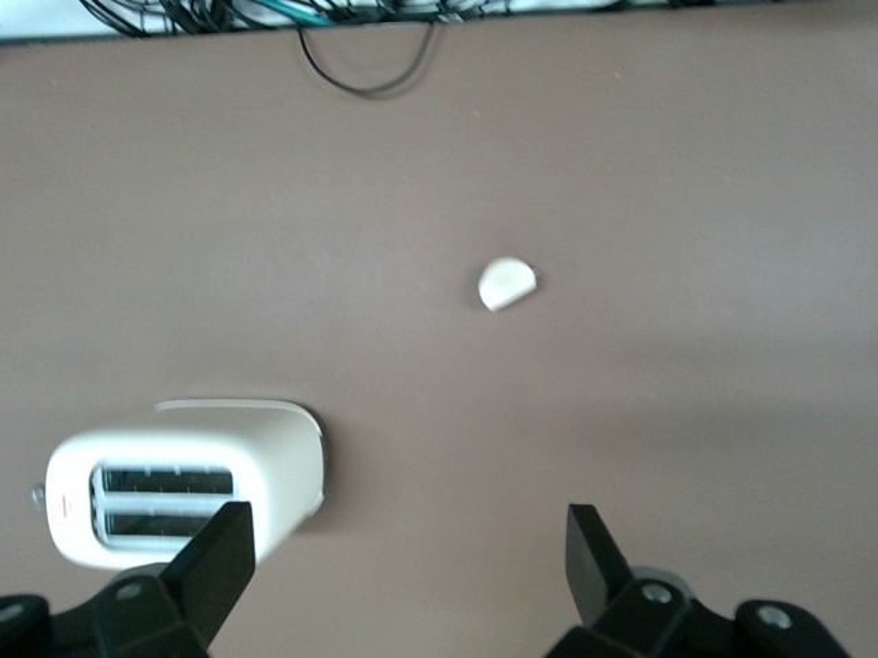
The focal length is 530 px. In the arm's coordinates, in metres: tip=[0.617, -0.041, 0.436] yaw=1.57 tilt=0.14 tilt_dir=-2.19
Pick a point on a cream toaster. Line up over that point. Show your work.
Cream toaster: at (192, 481)
Where the gripper would land: (480, 387)
Gap right in the image: about -0.267 m
Gap up in the image: about -0.074 m
Image right, in the arm's axes = (cos(yaw), sin(yaw)) = (cos(1.57), sin(1.57)) = (0.001, 1.000)
Image up, in the arm's axes = (-sin(yaw), cos(yaw)) = (-1.000, 0.001)
Move = gap right * image right + gap up * image up = -0.267 * (0.001, 1.000) + (-0.074) * (-1.000, 0.001) = (0.074, -0.267) m
Goal = tip + move = (0.617, -0.041) + (0.074, -0.267) = (0.691, -0.308) m
Distance to move = sqrt(0.074^2 + (-0.267)^2) = 0.277 m
Already lined up (within 0.02 m)? 0.277 >= 0.02, so no
